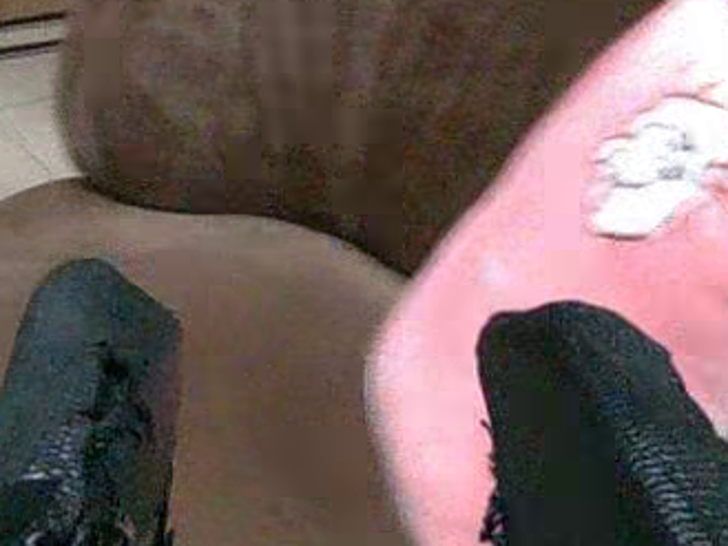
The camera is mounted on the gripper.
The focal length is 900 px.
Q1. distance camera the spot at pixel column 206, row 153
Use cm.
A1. about 89.7 centimetres

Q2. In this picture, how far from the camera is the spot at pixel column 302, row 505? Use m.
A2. about 0.625 metres

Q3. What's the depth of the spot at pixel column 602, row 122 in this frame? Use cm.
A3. about 56.4 centimetres

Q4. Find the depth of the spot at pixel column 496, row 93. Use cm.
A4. about 80.1 centimetres

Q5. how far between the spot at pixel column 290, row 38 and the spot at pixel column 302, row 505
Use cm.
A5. about 45.4 centimetres

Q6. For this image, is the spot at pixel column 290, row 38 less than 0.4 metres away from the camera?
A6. no

